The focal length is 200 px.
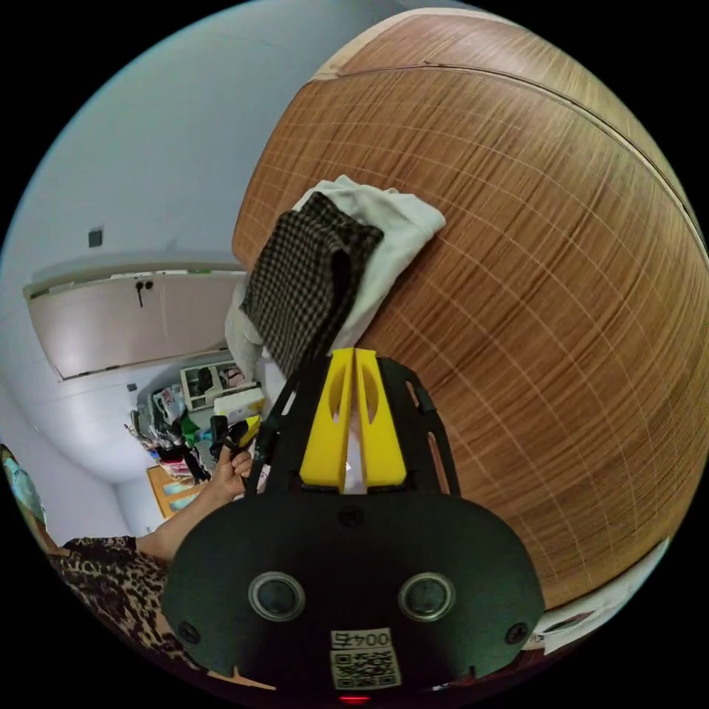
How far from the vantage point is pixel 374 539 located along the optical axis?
0.130ft

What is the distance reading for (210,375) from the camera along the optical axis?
1.80 meters

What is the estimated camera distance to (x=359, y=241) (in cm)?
24.2

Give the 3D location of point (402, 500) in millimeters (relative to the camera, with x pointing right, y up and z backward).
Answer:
(13, -38, -48)

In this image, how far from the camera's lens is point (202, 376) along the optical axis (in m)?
1.74

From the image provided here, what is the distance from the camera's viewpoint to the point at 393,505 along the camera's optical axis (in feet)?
0.15

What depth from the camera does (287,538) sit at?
0.127ft

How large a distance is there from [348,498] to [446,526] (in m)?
0.03

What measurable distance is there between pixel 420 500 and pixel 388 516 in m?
0.01

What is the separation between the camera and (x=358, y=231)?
243mm

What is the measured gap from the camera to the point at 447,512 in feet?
0.14

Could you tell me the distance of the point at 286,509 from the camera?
4.5cm

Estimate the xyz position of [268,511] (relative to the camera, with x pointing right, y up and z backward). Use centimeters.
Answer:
(-2.3, -4.1, -4.4)

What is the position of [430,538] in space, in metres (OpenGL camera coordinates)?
(0.020, -0.045, -0.039)
